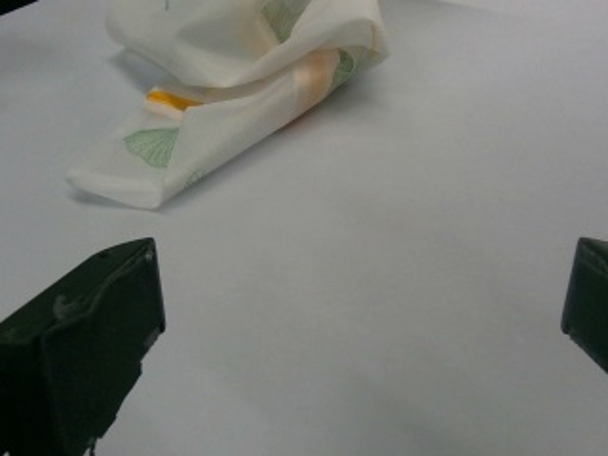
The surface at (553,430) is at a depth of 6 inches.
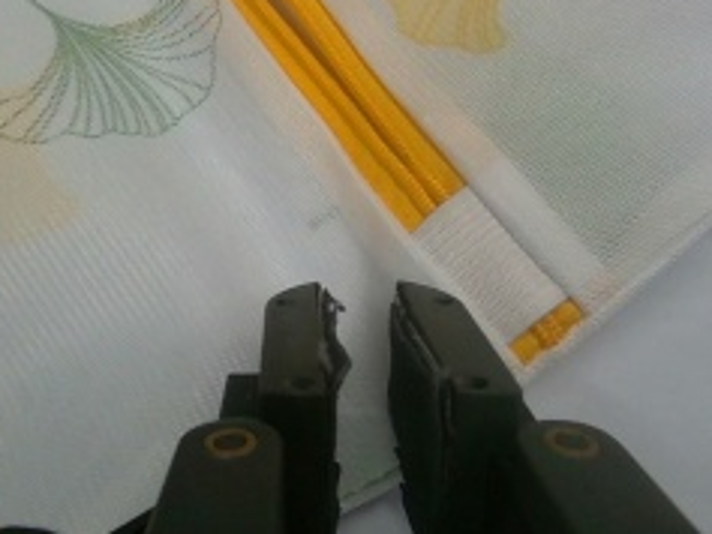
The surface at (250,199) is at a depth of 4 inches.
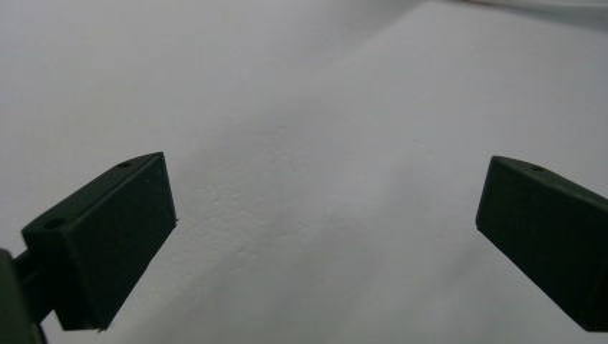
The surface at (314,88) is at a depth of 7 inches.
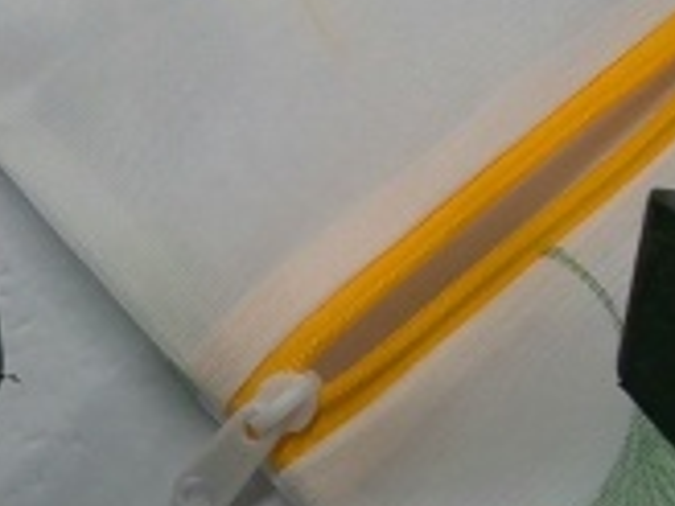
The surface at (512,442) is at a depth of 5 inches.
